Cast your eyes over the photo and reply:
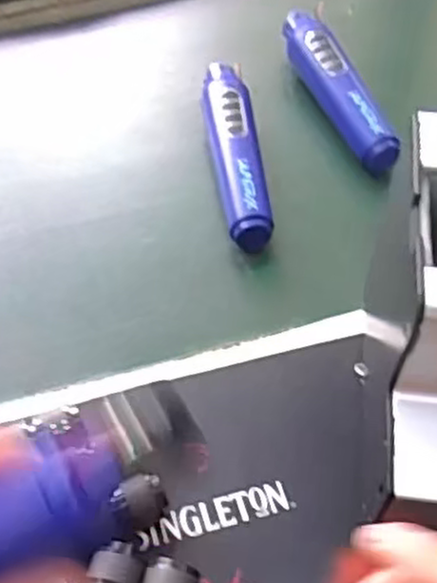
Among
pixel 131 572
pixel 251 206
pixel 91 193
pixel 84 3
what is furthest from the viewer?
pixel 84 3

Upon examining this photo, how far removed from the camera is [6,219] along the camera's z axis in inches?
21.24

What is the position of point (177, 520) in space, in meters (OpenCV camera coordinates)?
(-0.023, 0.127, 0.397)

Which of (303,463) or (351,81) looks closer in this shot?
(303,463)

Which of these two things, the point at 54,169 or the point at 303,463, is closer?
the point at 303,463

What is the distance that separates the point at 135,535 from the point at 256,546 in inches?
2.61

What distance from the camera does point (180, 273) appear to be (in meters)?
0.52

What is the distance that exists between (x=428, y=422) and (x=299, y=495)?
0.308 ft

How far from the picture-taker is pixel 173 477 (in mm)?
409

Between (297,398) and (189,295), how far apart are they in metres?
0.12

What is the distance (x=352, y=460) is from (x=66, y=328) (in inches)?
8.37

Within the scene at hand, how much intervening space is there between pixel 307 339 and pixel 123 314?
0.424 feet

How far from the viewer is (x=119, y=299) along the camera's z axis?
0.51 metres

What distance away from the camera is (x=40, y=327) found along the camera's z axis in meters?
0.50

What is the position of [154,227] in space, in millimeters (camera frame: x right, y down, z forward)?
(-48, -47, 550)

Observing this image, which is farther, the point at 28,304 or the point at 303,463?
the point at 28,304

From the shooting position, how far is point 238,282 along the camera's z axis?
518 mm

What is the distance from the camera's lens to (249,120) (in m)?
0.56

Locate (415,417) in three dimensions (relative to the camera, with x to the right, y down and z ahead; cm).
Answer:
(9.4, 6.1, 35.0)

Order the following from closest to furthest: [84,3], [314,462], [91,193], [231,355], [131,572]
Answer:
[131,572], [314,462], [231,355], [91,193], [84,3]

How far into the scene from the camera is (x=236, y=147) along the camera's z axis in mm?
555

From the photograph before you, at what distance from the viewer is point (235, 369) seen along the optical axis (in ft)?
1.50
